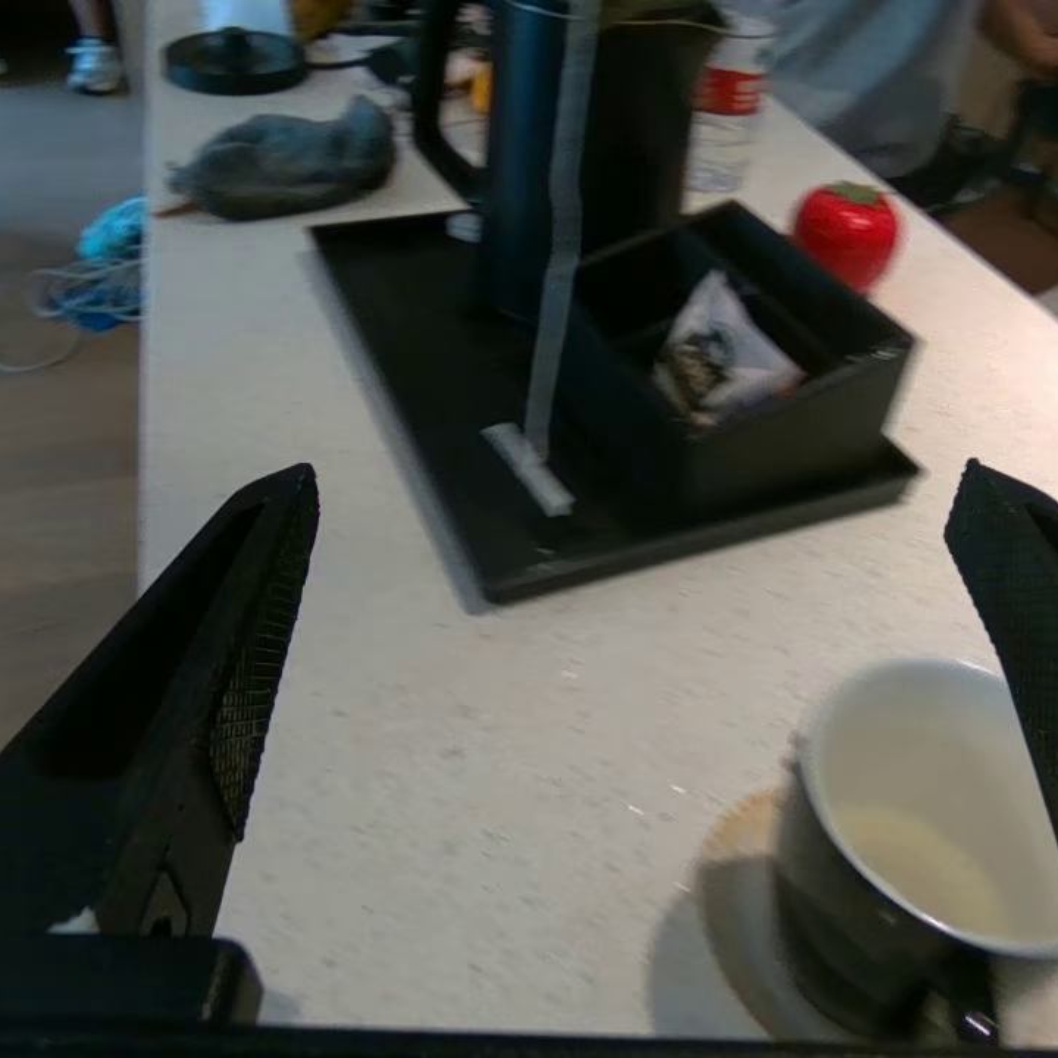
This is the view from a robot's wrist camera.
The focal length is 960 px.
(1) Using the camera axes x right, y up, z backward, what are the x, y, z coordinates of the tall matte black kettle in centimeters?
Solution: (4.6, 25.1, -49.9)
